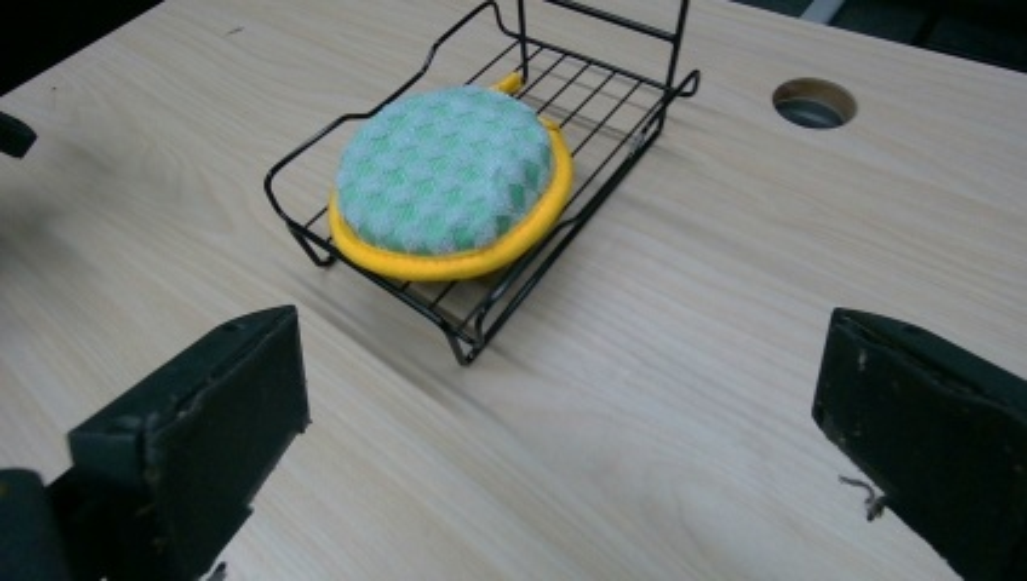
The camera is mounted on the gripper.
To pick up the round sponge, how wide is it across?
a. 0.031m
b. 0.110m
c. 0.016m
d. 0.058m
b

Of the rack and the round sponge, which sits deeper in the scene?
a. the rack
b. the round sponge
a

